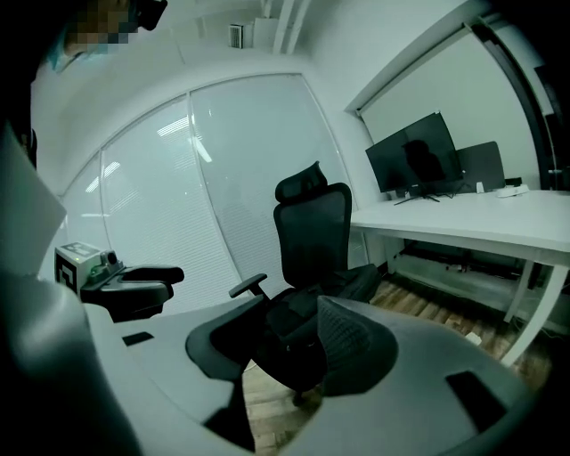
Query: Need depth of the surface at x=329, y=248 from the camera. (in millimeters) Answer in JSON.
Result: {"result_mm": 655}
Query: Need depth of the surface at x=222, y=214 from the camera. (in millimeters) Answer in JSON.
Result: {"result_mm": 950}
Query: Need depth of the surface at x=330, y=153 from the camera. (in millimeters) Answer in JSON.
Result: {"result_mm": 1122}
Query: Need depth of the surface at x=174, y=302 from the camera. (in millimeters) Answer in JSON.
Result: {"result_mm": 877}
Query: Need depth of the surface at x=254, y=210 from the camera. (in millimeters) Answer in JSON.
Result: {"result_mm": 1000}
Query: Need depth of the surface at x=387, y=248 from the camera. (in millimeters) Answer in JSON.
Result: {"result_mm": 1251}
